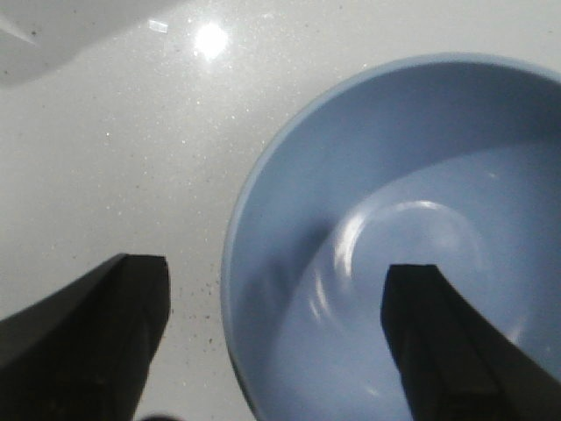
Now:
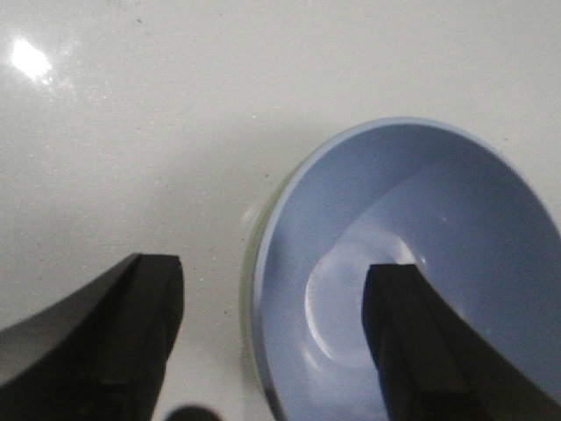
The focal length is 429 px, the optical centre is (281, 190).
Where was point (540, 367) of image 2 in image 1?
out of view
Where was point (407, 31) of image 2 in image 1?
out of view
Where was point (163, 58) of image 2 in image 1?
out of view
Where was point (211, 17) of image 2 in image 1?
out of view
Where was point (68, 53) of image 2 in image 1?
out of view
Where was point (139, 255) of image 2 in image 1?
on the gripper
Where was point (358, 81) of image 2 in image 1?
out of view
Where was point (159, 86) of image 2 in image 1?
out of view
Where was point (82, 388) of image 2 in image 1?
on the gripper
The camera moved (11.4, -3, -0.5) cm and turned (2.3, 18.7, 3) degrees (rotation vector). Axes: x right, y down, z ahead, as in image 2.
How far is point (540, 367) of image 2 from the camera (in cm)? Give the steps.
Match in image 1: out of view, so can't triangulate
Depth ≈ 16.7 cm
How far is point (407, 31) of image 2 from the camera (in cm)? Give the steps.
Match in image 1: out of view, so can't triangulate
Depth ≈ 23.8 cm
